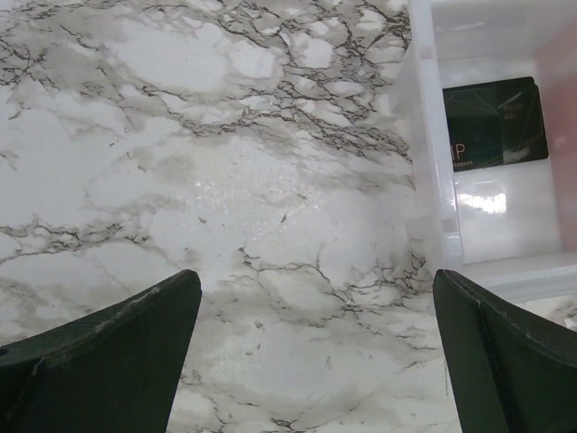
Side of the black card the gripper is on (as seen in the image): left
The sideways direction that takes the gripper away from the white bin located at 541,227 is left.
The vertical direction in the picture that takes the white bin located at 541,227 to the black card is up.
